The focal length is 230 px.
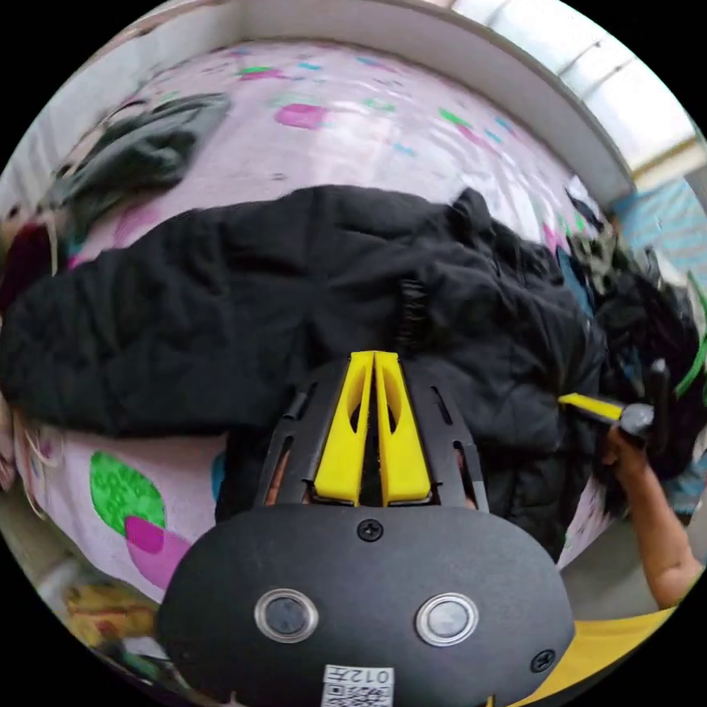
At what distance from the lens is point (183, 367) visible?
0.196 m

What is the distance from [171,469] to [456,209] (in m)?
0.562

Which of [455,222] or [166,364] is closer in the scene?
[166,364]

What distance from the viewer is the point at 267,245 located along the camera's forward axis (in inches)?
9.05

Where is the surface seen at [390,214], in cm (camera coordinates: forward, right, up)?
(26.7, 4.7, 18.4)

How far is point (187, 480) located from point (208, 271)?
0.249 m

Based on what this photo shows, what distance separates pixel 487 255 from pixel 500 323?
13.9 cm

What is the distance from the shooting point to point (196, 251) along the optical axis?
208 mm

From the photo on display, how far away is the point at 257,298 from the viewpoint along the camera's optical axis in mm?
228

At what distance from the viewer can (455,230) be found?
31.3cm

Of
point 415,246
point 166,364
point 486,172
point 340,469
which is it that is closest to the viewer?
point 340,469

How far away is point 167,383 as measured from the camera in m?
0.189

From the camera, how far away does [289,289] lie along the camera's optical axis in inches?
9.25

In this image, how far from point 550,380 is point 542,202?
71.2 cm

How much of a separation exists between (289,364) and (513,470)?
1.117ft

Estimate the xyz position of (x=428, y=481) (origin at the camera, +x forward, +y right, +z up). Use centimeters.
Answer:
(6.1, 2.3, -4.0)

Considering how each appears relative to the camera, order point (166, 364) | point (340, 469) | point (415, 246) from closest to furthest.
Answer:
point (340, 469)
point (166, 364)
point (415, 246)

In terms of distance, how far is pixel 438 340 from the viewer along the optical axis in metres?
0.252

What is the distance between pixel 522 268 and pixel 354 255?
0.341 meters

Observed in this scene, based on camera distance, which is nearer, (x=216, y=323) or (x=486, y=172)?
(x=216, y=323)

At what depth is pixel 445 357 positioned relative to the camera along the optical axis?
257mm

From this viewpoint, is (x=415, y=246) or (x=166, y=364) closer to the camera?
(x=166, y=364)

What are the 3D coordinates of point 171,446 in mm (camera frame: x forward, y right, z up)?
(213, -225, -112)
